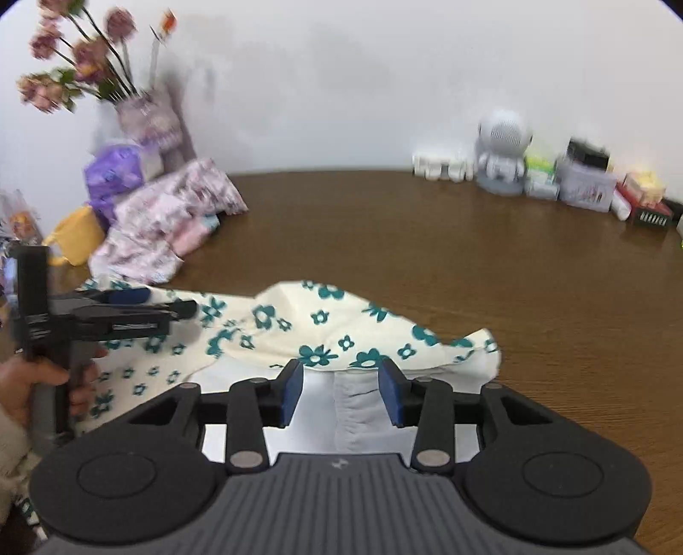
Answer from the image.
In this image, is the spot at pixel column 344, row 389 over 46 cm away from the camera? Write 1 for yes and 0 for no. 0
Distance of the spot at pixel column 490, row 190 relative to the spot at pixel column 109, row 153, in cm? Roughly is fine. 68 cm
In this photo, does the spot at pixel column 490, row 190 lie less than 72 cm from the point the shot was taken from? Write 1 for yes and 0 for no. 1
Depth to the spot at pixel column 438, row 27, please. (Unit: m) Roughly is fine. 0.36 m
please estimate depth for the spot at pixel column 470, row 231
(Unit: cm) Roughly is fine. 37 cm
